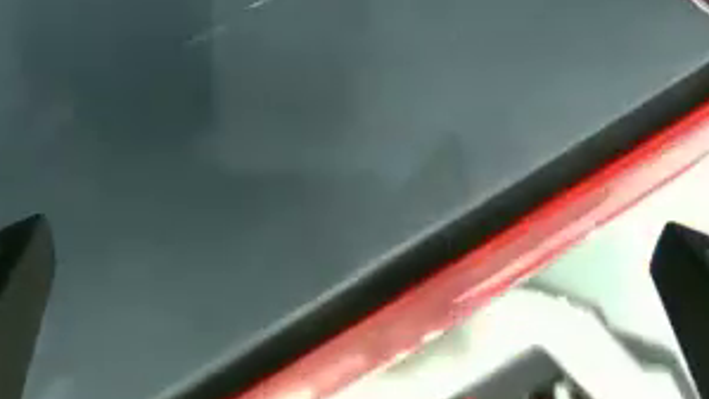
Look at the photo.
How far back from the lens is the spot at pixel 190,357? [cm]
19.3 cm.

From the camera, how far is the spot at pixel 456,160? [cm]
21.2 cm.

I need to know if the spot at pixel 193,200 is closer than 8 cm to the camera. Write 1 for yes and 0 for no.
0

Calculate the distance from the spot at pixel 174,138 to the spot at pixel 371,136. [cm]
5.1 cm.

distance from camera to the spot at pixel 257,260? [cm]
19.9 cm.

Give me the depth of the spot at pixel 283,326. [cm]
19.8 cm.

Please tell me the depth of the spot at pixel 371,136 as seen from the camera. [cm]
20.8 cm.

